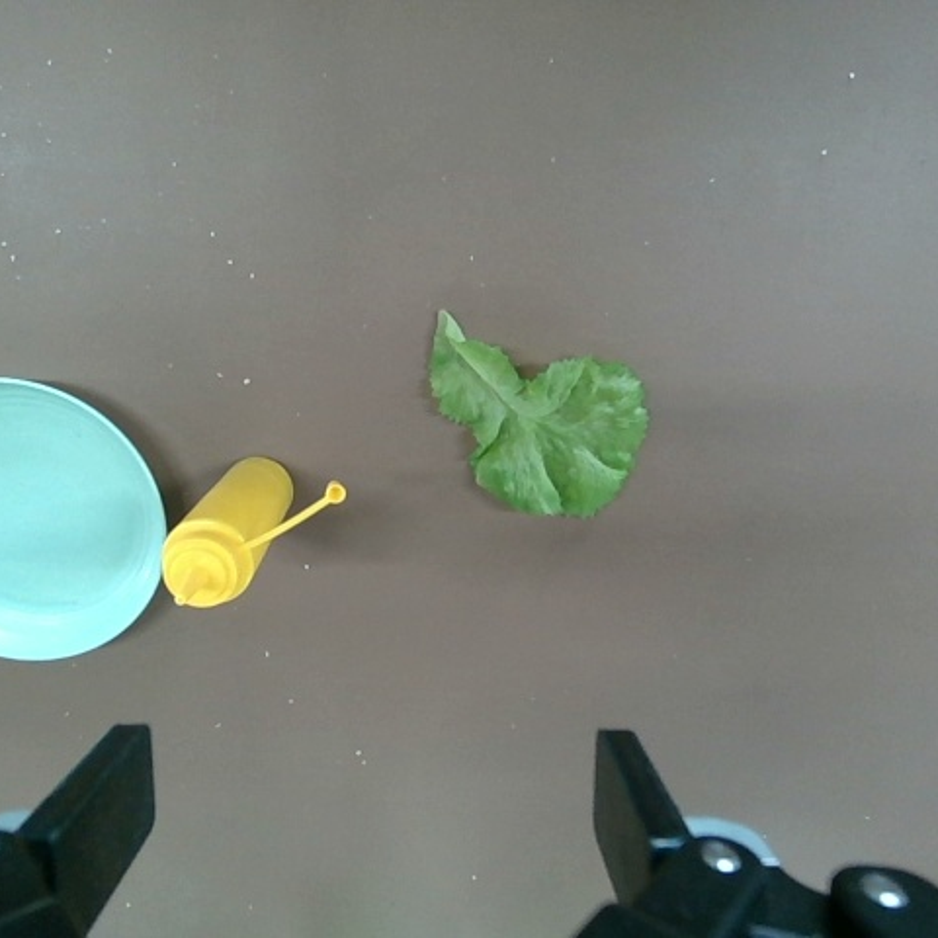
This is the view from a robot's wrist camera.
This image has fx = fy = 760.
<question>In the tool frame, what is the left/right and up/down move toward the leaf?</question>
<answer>Right by 100 millimeters, then up by 44 millimeters.</answer>
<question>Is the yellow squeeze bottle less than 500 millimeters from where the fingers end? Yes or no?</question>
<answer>Yes.</answer>
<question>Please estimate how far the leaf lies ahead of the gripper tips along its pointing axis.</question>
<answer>About 354 millimeters.</answer>
